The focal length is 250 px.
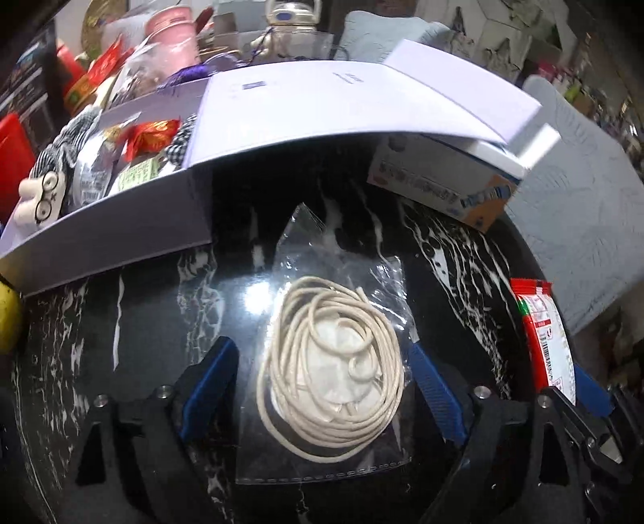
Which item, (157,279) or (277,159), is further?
(277,159)

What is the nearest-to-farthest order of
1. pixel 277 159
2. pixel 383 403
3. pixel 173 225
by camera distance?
pixel 383 403 < pixel 173 225 < pixel 277 159

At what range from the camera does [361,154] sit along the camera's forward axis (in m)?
0.22

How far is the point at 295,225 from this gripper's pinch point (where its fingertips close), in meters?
0.08

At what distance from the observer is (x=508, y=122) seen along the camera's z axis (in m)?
0.13

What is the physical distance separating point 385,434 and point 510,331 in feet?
0.39

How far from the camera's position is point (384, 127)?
118mm

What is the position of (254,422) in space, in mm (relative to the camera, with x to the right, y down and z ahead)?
(-32, 73, 101)

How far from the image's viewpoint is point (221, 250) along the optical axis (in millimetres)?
149

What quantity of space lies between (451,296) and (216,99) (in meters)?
0.23

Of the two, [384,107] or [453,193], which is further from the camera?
[453,193]

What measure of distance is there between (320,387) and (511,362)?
13.8 cm

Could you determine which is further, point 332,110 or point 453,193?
point 453,193

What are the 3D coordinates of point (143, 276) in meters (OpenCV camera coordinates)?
(-0.116, 0.003, 0.132)

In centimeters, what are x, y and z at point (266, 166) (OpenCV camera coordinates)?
(-4.7, -9.1, 19.7)

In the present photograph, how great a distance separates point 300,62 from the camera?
209 millimetres

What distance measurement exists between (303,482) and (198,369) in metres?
0.07

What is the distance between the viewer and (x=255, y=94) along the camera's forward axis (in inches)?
5.68

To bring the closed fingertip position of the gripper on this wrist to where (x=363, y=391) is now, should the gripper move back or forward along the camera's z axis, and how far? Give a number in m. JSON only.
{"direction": "back", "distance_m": 0.028}

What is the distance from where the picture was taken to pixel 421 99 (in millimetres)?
158

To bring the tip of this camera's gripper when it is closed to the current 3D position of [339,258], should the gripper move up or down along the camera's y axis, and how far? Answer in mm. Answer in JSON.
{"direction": "up", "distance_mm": 43}

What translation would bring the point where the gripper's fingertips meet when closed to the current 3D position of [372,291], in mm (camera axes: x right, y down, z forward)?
(32, -23, 15)

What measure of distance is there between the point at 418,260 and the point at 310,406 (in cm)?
11.8

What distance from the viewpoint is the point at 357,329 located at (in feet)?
0.38

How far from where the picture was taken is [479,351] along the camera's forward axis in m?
0.13

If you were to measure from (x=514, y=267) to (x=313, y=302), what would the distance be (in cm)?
18.9

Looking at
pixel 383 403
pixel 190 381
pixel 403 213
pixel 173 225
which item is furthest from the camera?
pixel 403 213
